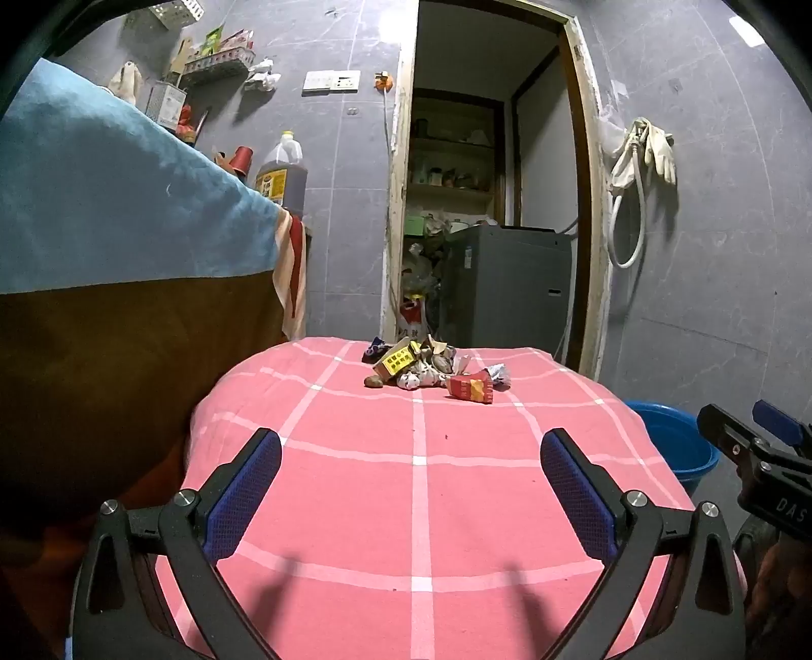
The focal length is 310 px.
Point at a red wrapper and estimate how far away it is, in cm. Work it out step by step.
Position in the image: (477, 386)
Edges: (451, 394), (492, 385)
Size in the image = √((492 − 451)² + (394 − 385)²) = 42 px
Real size ≈ 4.5 cm
Depth = focal length × real size ÷ size in the image = 310 × 4.5 ÷ 42 = 33.2 cm
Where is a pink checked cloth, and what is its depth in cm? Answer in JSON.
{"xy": [410, 528], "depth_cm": 15.3}
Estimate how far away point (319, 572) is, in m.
0.116
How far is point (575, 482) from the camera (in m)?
0.081
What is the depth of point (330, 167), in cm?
75.3
